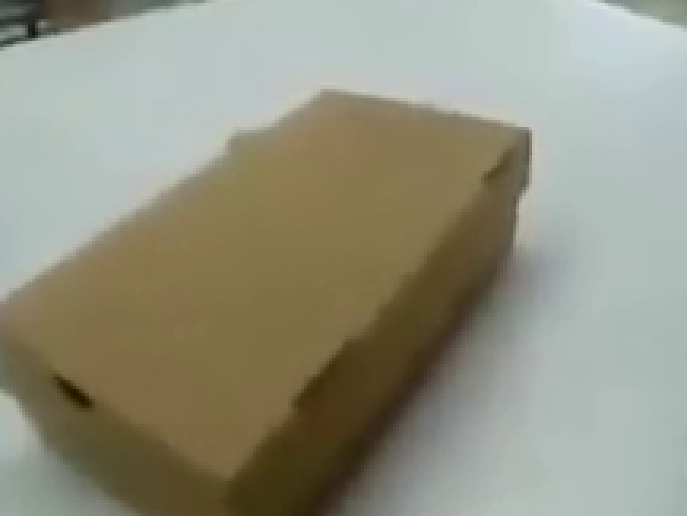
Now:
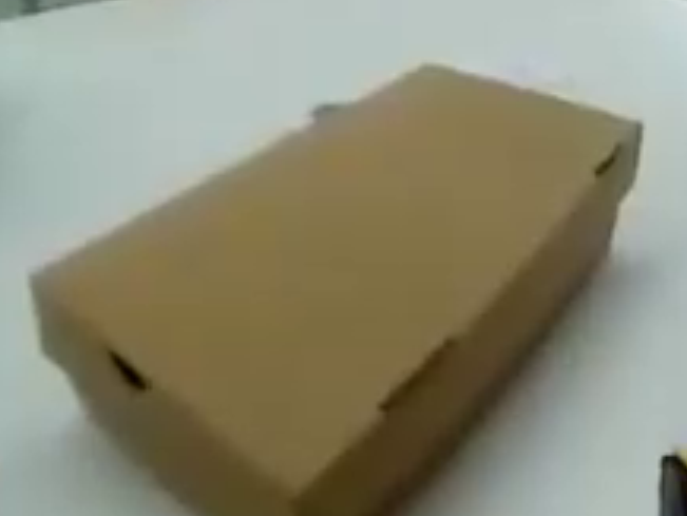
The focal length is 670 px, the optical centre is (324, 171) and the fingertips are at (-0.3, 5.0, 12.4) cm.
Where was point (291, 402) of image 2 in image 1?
[219, 407]
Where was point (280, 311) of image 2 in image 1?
[202, 329]
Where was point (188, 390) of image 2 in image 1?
[128, 404]
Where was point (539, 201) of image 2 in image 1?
[429, 211]
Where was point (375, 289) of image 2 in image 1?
[284, 302]
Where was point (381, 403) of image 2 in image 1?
[294, 402]
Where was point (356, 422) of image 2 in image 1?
[273, 420]
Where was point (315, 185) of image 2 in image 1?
[231, 210]
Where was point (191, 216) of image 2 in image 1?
[120, 249]
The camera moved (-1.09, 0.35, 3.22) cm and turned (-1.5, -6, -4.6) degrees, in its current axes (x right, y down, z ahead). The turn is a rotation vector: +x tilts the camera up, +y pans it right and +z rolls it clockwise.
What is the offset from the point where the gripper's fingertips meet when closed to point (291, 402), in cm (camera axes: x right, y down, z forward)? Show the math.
Match in image 1: (219, 407)
Lens distortion: too large to triangulate
Depth ~ 20.2 cm
Right of the camera ~ -1.0 cm
Down from the camera ~ 7.3 cm
From the fingertips = (right, down, depth) - fingertips = (-1.0, 7.3, 20.2) - (-0.3, 5.0, 12.4) = (-0.7, 2.3, 7.8) cm
Would closing now pinch that exact spot? no
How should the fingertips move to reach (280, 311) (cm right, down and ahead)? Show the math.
Match in image 1: (202, 329)
Lens distortion: too large to triangulate
Depth ~ 23.9 cm
Right of the camera = (x - centre x) * depth / focal length = (280 - 324) * 23.9 / 670 = -1.6 cm
Down from the camera = (y - centre y) * depth / focal length = (311 - 171) * 23.9 / 670 = 5.0 cm
From the fingertips = (right, down, depth) - fingertips = (-1.6, 5.0, 23.9) - (-0.3, 5.0, 12.4) = (-1.3, 0.0, 11.5) cm
Would closing now pinch that exact spot? no
